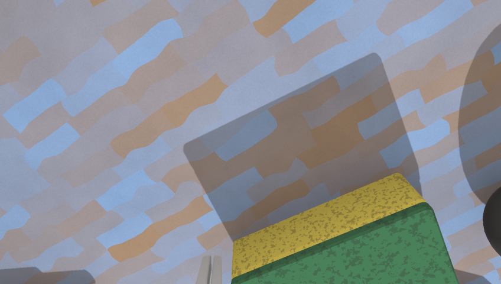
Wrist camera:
> Relative move from jaws to pixel (308,84) in cm? Answer in a sentence.
The move is 5cm right, 5cm up and 7cm forward.
> Which is closer to the end-of-arm tool, pixel (442,125) or the sponge? Answer in a sentence.
The sponge, it's closer.
> What's the remaining forward stroke to pixel (108,250) in cm? Tell me briefly.
Pixel (108,250): 8cm.
> Pixel (108,250), left of the hand or right of it? Answer in a sentence.
That's left.
